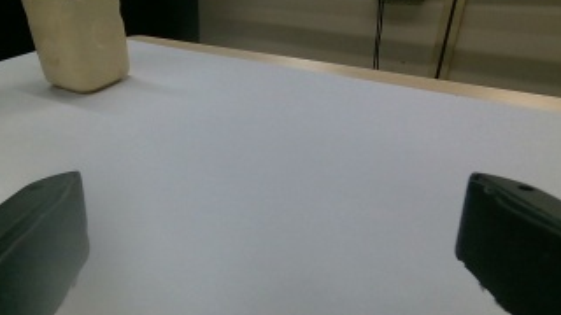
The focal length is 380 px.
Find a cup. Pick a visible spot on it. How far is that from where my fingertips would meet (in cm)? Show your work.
Where the fingertips would meet: at (266, 180), depth ≈ 11.2 cm
Cup: at (78, 34), depth ≈ 39.5 cm
Forward = object depth − fingertip depth = 39.5 − 11.2 = 28.3 cm
Right of the fingertips ≈ -17.3 cm
Down from the fingertips ≈ -13.6 cm
Straight-line distance = √(forward² + right² + down²) = √(28.3² + (-17.3)² + (-13.6)²) = 35.8 cm
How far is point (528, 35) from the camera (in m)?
1.214
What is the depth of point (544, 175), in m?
0.261
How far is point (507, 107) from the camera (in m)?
0.356
